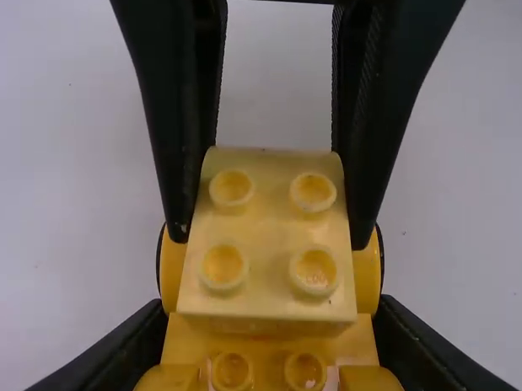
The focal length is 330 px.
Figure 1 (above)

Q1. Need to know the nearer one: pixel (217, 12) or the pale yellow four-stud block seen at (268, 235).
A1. The pale yellow four-stud block seen at (268, 235).

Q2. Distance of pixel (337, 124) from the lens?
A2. 9.1 cm.

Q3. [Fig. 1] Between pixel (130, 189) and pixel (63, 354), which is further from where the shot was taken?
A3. Pixel (130, 189).

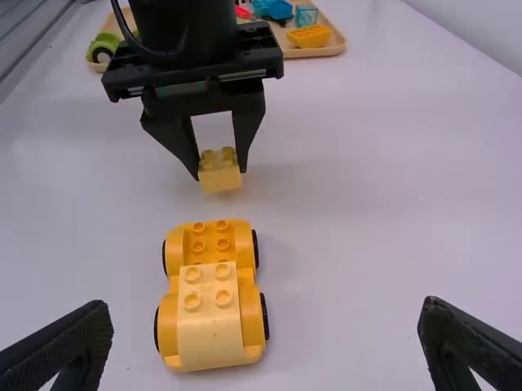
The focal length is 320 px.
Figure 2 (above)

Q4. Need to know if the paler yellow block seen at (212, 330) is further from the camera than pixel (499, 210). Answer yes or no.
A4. No.

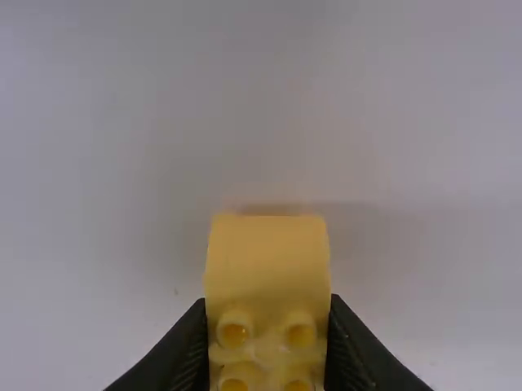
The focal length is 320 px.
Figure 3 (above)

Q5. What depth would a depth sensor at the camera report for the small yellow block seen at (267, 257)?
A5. 8.3 cm.

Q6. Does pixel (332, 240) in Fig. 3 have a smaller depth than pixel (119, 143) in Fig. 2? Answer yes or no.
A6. Yes.

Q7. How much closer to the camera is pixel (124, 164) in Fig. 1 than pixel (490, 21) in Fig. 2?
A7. 33.9 cm.

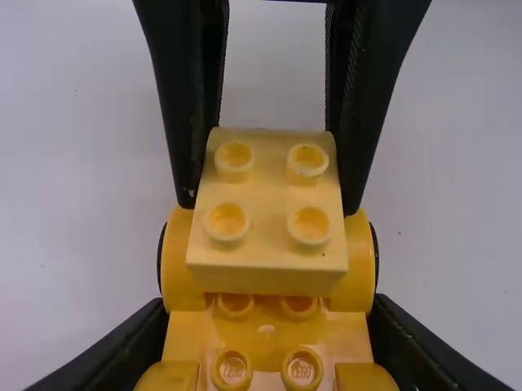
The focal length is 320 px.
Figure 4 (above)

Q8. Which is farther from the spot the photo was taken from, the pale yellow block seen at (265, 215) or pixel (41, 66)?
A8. Pixel (41, 66).

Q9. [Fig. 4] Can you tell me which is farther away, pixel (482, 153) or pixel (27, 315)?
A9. Pixel (482, 153).

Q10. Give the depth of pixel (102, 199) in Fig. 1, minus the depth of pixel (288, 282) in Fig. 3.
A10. 5.2 cm.

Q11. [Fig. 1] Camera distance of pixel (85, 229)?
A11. 12.5 cm.

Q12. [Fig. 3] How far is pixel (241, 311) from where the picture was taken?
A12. 8.1 cm.

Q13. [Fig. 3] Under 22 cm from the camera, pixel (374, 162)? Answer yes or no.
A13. Yes.

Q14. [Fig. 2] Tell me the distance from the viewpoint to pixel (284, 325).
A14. 19.6 cm.

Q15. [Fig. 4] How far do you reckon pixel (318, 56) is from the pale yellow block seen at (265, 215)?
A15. 16.3 cm.

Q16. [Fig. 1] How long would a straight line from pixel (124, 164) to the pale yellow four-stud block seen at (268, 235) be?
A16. 9.8 cm.

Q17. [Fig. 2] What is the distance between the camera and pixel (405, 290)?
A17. 21.1 cm.

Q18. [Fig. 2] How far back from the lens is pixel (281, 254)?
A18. 23.2 cm.

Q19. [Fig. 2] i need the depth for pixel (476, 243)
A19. 23.7 cm.

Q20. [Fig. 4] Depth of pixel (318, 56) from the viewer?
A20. 20.0 cm.

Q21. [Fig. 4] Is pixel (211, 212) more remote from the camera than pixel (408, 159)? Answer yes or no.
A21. No.

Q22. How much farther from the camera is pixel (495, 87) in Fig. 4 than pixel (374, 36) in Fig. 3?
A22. 9.7 cm.

